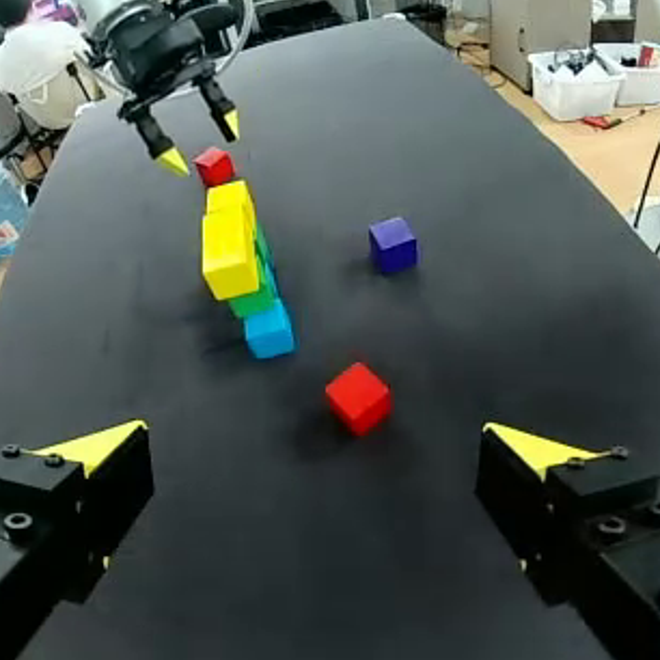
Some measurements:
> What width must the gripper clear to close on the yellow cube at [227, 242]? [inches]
approx. 1.4 in
